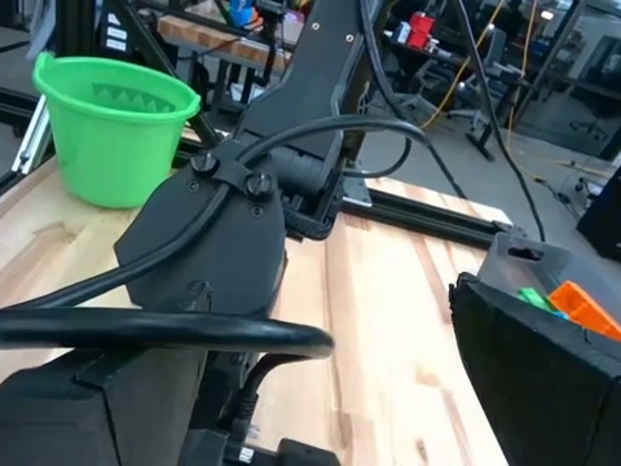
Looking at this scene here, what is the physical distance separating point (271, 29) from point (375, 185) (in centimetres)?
105.8

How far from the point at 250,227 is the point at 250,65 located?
1.48m

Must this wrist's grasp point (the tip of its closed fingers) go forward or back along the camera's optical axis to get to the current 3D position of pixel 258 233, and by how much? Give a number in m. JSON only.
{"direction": "forward", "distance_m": 0.051}

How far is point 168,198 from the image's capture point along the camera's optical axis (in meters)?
0.16

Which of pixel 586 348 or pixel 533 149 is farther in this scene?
pixel 533 149

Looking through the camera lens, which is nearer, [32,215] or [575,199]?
[32,215]

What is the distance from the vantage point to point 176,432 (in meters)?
0.08

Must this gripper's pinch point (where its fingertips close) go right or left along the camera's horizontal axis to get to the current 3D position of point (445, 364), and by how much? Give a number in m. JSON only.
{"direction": "right", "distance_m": 0.132}

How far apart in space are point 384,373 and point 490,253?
0.795ft

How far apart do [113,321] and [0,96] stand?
0.70 m

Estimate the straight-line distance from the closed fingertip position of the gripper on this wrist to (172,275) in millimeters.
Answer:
73

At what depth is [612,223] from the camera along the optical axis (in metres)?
3.04

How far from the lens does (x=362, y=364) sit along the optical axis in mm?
405

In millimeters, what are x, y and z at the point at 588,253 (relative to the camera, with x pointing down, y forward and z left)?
(142, 3022, -1969)

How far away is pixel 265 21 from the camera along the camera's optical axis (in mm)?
1533

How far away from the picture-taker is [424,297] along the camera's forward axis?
0.53m

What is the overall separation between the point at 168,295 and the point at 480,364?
10.6 centimetres

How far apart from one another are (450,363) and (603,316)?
0.20m

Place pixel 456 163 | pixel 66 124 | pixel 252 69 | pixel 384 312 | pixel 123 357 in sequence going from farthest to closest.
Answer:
pixel 456 163 > pixel 252 69 > pixel 384 312 > pixel 66 124 > pixel 123 357

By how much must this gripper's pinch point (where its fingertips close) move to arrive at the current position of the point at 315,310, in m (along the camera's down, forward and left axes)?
(0.064, 0.337, 0.003)

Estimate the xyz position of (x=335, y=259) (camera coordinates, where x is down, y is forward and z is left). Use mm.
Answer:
(33, 538, -32)

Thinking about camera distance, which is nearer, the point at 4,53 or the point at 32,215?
the point at 32,215

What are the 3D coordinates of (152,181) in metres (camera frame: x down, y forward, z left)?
(-0.059, 0.478, 0.182)

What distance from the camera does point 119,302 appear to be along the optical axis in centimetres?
37.5

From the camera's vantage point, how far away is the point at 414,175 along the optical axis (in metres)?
3.20

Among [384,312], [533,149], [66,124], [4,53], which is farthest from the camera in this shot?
[533,149]

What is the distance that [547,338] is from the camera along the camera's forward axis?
0.237 feet
